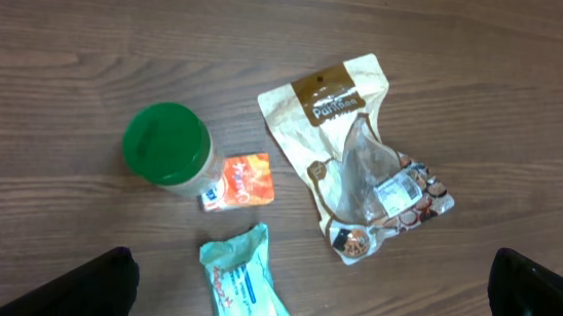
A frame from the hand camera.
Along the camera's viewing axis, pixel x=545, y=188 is 49.2 cm out.
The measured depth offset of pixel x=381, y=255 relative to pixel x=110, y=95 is 6.5 cm.
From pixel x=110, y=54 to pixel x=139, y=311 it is 26.1 cm.
